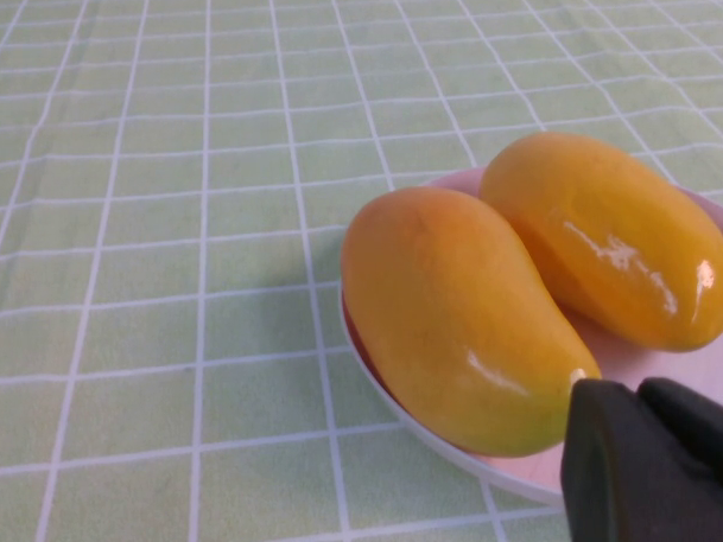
<question>What's the depth of the nearer-to-gripper fruit at 455,313 in this frame?
a. 9.3cm
b. 14.0cm
c. 21.2cm</question>
<answer>c</answer>
<question>Let me know the depth of the spot at 665,13.
a. 74.9cm
b. 37.7cm
c. 53.1cm</question>
<answer>c</answer>
<question>I'm trying to tell which is farther from the camera, the spot at 422,203 or the spot at 86,294.
a. the spot at 422,203
b. the spot at 86,294</question>
<answer>b</answer>
<question>Camera-to-spot at 273,81 range?
a. 189.7cm
b. 93.4cm
c. 46.0cm</question>
<answer>c</answer>
<question>what depth is the spot at 171,464 at
a. 24.7cm
b. 36.3cm</question>
<answer>a</answer>
